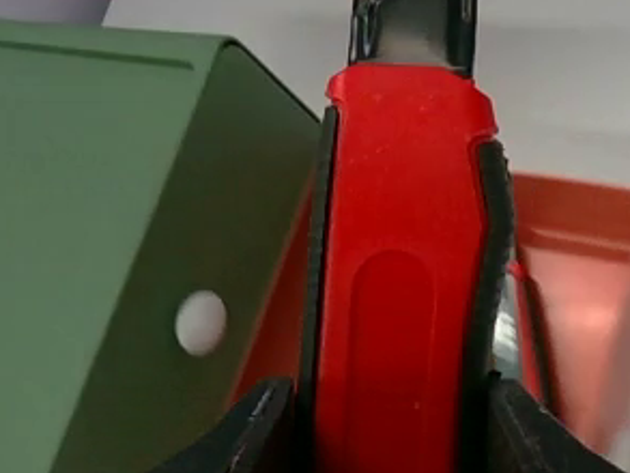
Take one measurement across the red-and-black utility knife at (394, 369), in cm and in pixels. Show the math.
Physical size: about 2.9 cm
Opposite edges: (303, 369), (490, 370)
Apparent size = sqrt((490 - 303)^2 + (370 - 369)^2) = 187 px
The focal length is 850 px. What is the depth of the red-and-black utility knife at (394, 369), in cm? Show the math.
Distance from the camera = focal length * physical size / apparent size = 850 * 2.9 / 187 = 13.2 cm
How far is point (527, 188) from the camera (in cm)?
33.0
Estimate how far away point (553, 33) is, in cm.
48.7
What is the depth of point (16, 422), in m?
0.277
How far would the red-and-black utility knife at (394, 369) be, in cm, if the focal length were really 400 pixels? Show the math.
Distance from the camera = focal length * physical size / apparent size = 400 * 2.9 / 187 = 6.2 cm
